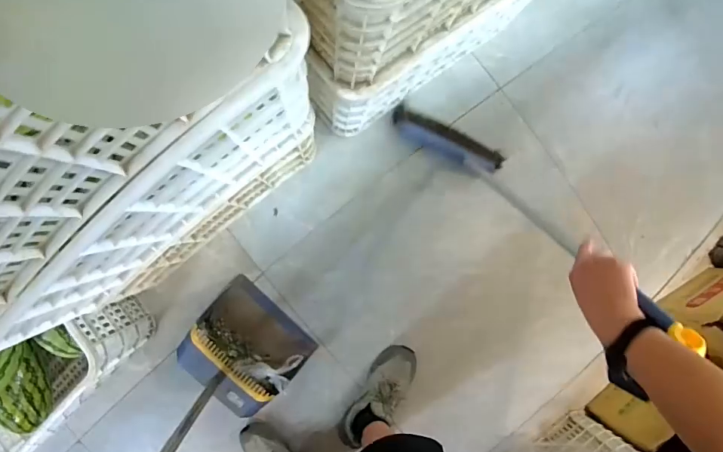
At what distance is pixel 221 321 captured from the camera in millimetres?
1092

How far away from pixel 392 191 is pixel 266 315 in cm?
42.3

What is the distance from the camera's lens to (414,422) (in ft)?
3.666

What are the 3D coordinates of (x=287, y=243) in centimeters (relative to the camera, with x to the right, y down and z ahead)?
(-17.7, 4.1, 110.8)

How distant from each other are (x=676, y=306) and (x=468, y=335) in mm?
633

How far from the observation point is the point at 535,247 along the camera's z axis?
1.154 m

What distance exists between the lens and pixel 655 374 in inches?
14.50

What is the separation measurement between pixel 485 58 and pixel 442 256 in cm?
54.3

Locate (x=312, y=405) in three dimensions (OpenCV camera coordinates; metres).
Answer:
(-0.128, 0.450, 1.110)

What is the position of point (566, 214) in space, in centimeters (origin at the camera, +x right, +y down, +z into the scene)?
(55.0, -3.8, 117.1)

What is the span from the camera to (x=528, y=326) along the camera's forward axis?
3.813ft

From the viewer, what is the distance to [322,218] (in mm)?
1093

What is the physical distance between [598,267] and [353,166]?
685 mm

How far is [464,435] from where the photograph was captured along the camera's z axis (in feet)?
3.729

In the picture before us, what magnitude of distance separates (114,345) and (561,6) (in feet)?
4.687

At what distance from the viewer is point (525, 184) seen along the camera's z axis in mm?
1154

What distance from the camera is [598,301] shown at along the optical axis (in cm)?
48.1
